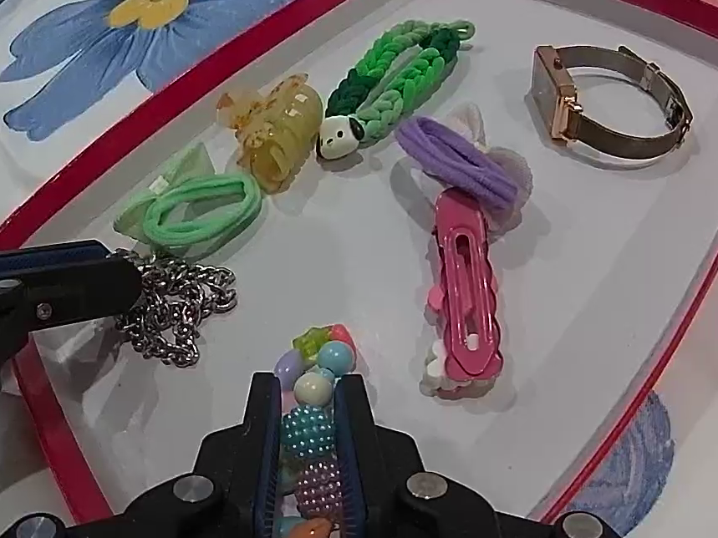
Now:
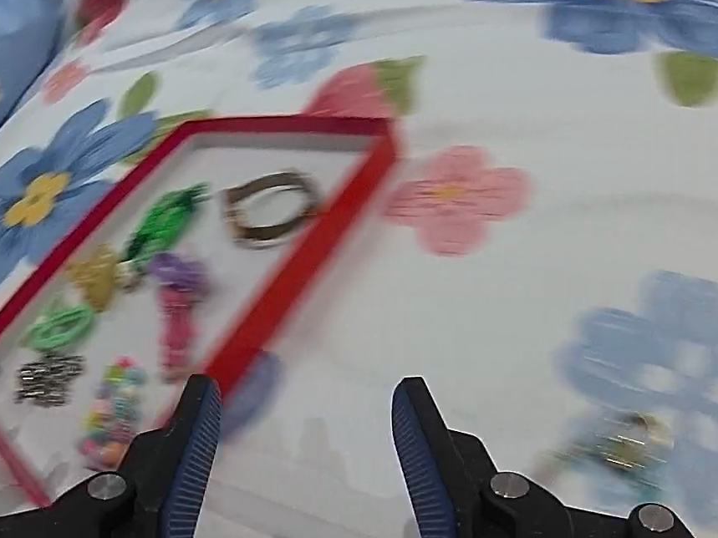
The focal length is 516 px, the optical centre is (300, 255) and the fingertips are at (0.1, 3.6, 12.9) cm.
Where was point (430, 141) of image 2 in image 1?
out of view
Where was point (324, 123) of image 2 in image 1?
[665, 1]
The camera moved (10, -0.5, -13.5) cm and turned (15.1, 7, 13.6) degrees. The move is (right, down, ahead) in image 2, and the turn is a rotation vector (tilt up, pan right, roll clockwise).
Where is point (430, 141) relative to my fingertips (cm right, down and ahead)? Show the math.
Same point in image 1: out of view, so can't triangulate
Estimated depth ~ 30.8 cm
Right of the camera ~ 8.1 cm
Down from the camera ~ -7.1 cm
From the fingertips = (right, down, depth) - fingertips = (8.1, -7.1, 30.8) - (0.1, 3.6, 12.9) = (8.0, -10.7, 17.9) cm
Between the fingers? no
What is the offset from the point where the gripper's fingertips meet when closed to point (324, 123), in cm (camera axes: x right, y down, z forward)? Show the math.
Same point in image 1: (665, 1)
Lens distortion: too large to triangulate
Estimated depth ~ 33.7 cm
Right of the camera ~ 1.6 cm
Down from the camera ~ -8.9 cm
From the fingertips = (right, down, depth) - fingertips = (1.6, -8.9, 33.7) - (0.1, 3.6, 12.9) = (1.5, -12.5, 20.8) cm
Between the fingers? no
